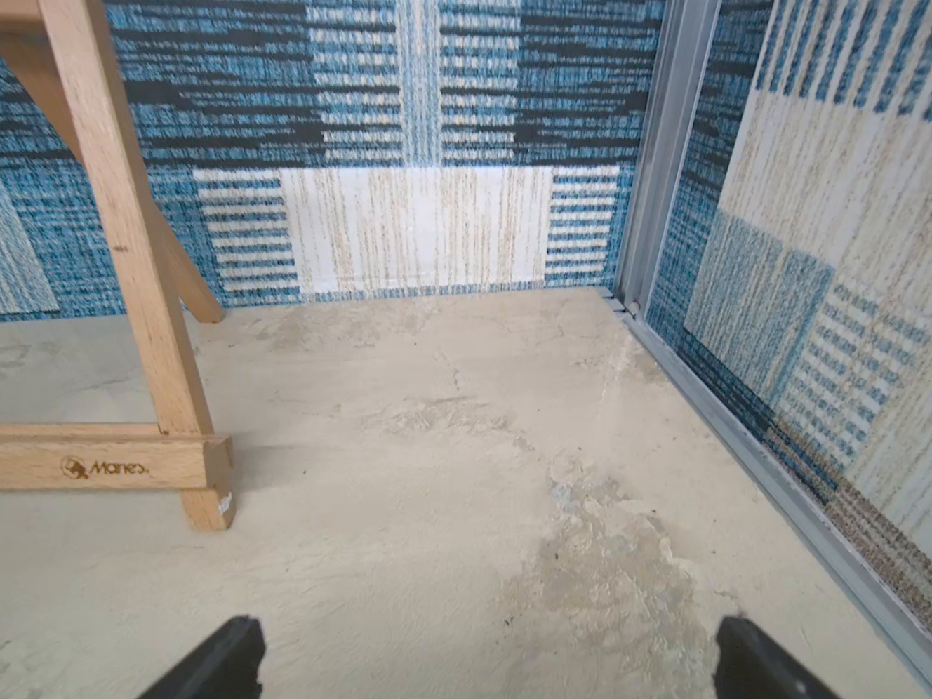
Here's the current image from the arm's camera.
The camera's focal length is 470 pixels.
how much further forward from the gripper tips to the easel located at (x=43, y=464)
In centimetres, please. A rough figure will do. About 11 centimetres, forward only.
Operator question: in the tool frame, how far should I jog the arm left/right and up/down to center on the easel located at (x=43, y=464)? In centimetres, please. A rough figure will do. It's 20 centimetres left and 4 centimetres down.
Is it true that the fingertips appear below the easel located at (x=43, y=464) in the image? Yes.
